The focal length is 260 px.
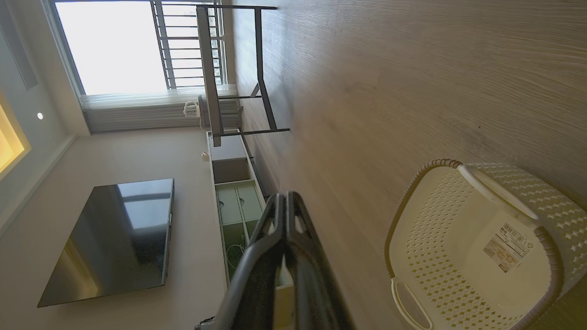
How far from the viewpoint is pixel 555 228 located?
0.976 feet

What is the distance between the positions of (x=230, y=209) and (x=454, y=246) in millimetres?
1450

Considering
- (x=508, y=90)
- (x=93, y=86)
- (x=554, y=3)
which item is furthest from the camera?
(x=93, y=86)

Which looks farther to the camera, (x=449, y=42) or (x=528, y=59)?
(x=449, y=42)

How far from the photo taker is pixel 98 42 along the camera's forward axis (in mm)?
3002

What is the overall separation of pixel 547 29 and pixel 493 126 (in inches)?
6.49

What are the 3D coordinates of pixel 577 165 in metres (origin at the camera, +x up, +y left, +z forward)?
(0.000, -0.397, 0.364)

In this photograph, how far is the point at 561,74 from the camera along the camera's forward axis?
1.213 ft

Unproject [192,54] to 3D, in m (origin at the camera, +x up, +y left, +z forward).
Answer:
(1.475, 1.344, 3.377)

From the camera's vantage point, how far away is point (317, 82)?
1.301 meters

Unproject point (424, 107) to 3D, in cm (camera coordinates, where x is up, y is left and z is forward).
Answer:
(13.9, -31.5, 63.8)

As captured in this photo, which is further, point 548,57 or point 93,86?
point 93,86

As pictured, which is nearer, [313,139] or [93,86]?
[313,139]

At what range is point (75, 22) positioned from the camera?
9.304 feet

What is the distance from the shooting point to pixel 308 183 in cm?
154.9

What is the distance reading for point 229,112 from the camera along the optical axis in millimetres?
3310

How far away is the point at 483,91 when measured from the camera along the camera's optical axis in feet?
1.606

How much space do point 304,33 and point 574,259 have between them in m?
1.423

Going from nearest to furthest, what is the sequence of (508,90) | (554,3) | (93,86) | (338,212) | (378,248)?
(554,3) < (508,90) < (378,248) < (338,212) < (93,86)

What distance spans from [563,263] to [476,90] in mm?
350

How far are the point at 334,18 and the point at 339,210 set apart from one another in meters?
0.816

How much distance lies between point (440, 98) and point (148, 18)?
3.607m

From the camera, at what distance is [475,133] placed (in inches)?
20.23
